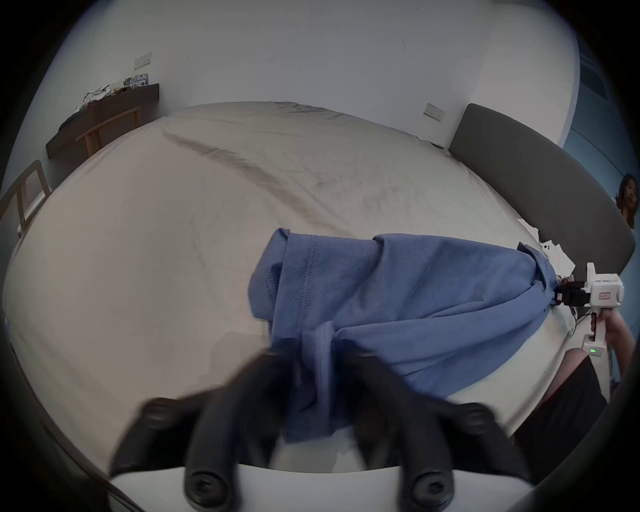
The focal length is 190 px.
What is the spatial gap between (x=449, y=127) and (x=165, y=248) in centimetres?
179.1

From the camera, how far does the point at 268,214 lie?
0.193m

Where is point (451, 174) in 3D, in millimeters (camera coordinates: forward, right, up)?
(567, 497, 316)

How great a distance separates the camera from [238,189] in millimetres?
214

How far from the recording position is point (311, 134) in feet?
1.460

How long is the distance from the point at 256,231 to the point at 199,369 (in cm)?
12.9

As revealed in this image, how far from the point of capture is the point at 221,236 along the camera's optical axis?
163mm

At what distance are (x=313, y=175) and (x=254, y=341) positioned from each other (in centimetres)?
23.9

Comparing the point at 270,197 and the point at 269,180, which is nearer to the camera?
the point at 270,197

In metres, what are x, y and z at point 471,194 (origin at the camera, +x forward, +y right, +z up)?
(0.470, 0.492, 0.203)

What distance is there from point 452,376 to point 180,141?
627 mm

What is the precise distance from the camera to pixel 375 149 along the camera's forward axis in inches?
18.55

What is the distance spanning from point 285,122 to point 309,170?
39.4 cm

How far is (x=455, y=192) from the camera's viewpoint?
41.6 centimetres

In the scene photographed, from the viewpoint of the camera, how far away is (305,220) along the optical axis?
0.198 m

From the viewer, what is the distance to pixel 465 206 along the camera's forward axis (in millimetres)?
367

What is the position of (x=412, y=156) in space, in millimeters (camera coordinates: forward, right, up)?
(548, 317, 346)

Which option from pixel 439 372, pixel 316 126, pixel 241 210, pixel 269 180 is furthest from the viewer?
pixel 316 126

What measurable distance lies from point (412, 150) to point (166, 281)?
0.865 meters

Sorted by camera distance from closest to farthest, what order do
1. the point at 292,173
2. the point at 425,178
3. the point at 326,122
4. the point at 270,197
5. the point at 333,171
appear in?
1. the point at 270,197
2. the point at 292,173
3. the point at 333,171
4. the point at 425,178
5. the point at 326,122

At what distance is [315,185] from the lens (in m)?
0.250

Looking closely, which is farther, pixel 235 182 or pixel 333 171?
pixel 333 171

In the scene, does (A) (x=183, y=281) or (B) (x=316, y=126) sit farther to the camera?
(B) (x=316, y=126)
